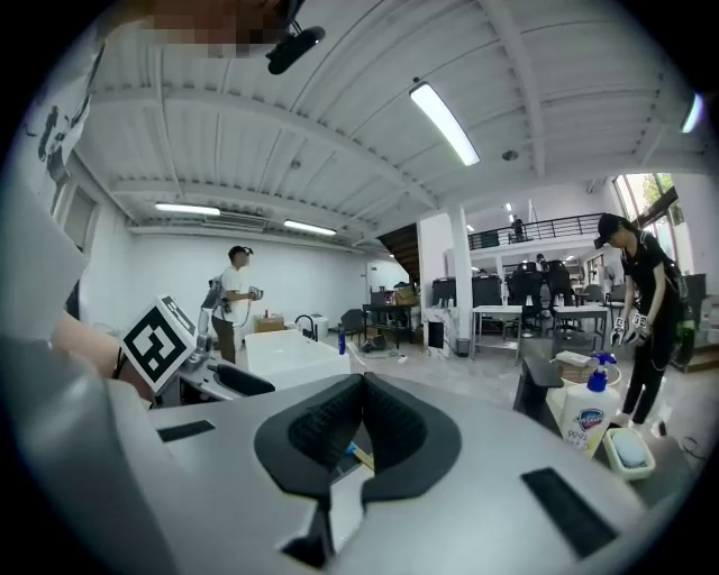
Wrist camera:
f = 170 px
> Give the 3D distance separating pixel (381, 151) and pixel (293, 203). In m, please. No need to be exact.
It comes to 1.99m.
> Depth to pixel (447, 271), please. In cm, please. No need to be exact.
Approximately 448cm.
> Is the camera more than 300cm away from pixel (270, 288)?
yes
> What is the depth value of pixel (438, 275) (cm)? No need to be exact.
Approximately 414cm.
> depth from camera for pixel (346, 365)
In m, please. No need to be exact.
Maybe 1.43m.
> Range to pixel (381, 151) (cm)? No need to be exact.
Estimated at 196cm.
